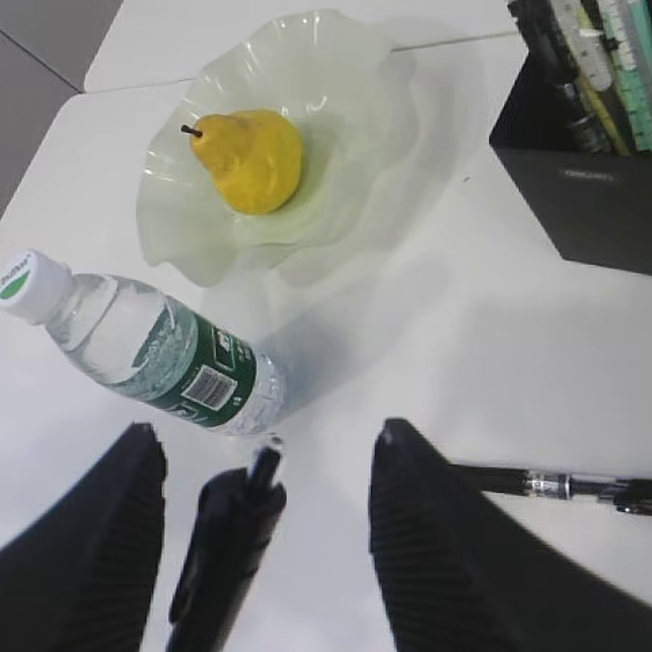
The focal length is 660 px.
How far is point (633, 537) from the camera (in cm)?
27.4
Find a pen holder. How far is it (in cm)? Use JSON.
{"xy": [611, 178], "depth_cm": 24.9}
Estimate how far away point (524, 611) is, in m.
0.065
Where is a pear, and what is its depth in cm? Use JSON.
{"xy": [249, 162], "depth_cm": 44.9}
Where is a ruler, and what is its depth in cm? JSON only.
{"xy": [587, 46], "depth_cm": 27.4}
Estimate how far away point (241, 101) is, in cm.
53.2
